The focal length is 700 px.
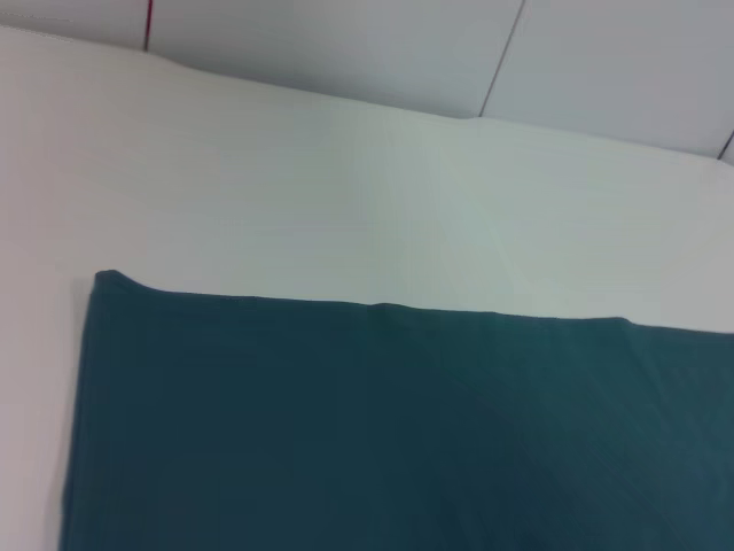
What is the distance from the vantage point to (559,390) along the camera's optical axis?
1.477 ft

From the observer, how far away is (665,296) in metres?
0.60

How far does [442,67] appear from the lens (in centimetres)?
82.2

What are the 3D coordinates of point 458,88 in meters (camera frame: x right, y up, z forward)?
(0.118, 0.230, 0.842)

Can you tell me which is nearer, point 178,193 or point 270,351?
point 270,351

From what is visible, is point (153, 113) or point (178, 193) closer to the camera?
point (178, 193)

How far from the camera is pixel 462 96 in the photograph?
84.9 centimetres

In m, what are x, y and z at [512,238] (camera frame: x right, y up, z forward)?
(0.134, 0.037, 0.616)

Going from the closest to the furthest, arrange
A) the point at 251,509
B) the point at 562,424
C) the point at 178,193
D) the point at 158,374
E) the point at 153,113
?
the point at 251,509
the point at 158,374
the point at 562,424
the point at 178,193
the point at 153,113

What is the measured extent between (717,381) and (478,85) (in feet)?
1.54

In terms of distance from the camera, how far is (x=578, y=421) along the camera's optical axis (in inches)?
16.93

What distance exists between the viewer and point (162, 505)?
1.009 ft

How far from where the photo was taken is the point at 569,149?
2.793 feet

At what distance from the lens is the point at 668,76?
894 millimetres

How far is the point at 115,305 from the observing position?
401 millimetres

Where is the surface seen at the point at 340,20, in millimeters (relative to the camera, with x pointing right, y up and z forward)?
(-22, 284, 765)

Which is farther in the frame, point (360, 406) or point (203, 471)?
point (360, 406)

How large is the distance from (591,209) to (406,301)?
314 millimetres

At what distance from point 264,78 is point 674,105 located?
53.6 centimetres

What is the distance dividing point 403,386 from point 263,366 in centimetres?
8.3

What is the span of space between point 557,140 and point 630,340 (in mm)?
409

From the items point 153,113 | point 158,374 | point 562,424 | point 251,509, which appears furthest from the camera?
point 153,113

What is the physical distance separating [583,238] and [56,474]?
49.9 centimetres
